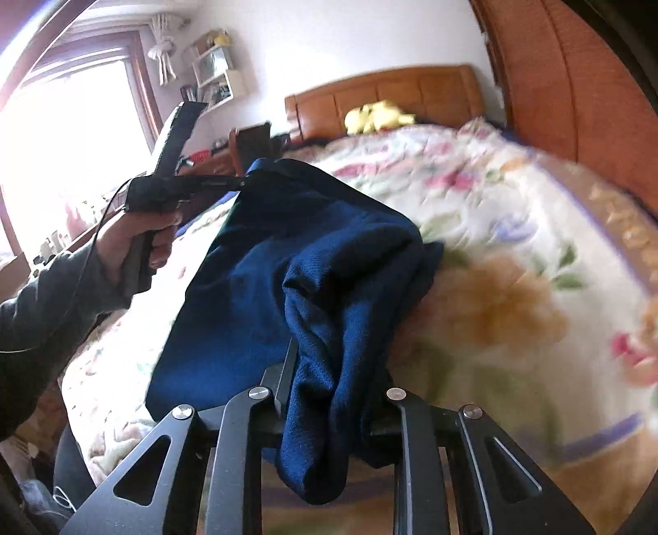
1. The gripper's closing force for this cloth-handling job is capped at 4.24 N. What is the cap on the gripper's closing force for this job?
4.24 N
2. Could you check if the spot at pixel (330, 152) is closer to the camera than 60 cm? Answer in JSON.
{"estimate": false}
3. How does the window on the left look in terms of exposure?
Overexposed, blown out to white
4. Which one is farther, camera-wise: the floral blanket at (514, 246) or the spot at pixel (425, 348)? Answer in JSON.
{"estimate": "floral blanket at (514, 246)"}
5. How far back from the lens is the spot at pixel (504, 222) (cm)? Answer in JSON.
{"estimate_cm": 34.6}
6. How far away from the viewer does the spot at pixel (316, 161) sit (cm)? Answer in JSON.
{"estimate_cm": 133.4}
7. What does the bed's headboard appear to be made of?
Brown wood
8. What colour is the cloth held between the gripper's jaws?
The cloth is dark navy blue.
